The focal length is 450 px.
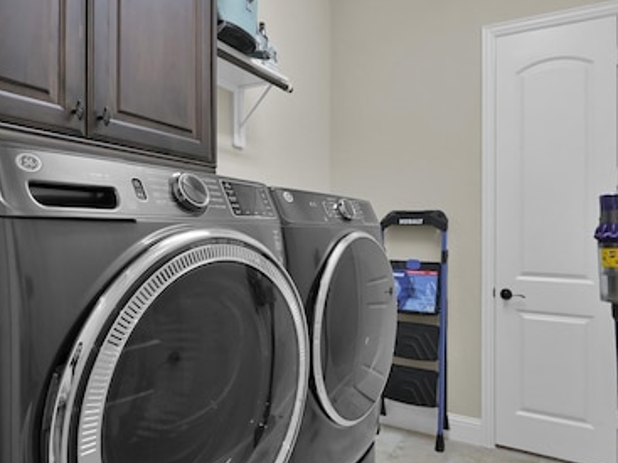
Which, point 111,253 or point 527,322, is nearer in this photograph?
point 111,253

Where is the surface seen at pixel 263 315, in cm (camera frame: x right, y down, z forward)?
(-10, 19, 100)

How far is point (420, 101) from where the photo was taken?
9.69ft

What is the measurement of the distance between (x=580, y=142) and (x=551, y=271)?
0.72 metres

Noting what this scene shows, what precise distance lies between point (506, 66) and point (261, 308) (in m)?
2.39

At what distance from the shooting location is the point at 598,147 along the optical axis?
7.90 ft

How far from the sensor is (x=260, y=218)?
106 centimetres

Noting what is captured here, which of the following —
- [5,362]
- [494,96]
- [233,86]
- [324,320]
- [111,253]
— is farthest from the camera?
[494,96]

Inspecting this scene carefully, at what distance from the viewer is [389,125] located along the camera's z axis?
3.05 metres

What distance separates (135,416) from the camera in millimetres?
741

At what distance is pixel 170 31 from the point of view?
1442mm

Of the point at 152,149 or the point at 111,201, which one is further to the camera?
the point at 152,149

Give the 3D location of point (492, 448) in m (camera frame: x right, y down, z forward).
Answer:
(1.07, 1.28, 2.53)

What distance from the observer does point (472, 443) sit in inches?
102

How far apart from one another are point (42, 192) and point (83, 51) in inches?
25.3

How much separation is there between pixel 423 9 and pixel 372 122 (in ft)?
2.45

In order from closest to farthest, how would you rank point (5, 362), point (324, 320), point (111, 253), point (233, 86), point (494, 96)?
point (5, 362) → point (111, 253) → point (324, 320) → point (233, 86) → point (494, 96)

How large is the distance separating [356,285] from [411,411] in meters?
1.70

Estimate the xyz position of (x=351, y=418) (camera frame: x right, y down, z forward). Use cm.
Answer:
(13, 60, 138)

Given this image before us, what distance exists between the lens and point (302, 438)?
1220 millimetres

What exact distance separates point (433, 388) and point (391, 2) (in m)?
2.50

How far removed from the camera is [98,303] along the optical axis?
678 mm

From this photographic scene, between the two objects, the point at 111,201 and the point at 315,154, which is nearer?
the point at 111,201
